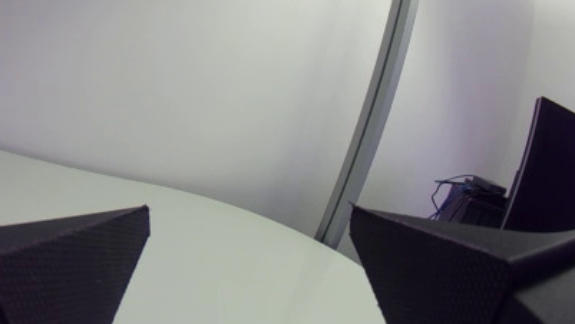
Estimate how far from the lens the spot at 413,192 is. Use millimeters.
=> 1273 millimeters
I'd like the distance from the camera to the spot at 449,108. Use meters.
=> 1.214 meters
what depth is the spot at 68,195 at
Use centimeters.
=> 56.7 centimeters
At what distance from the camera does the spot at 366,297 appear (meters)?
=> 0.601 meters
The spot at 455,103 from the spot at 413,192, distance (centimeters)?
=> 40.6 centimeters
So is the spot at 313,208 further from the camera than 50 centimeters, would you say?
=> yep
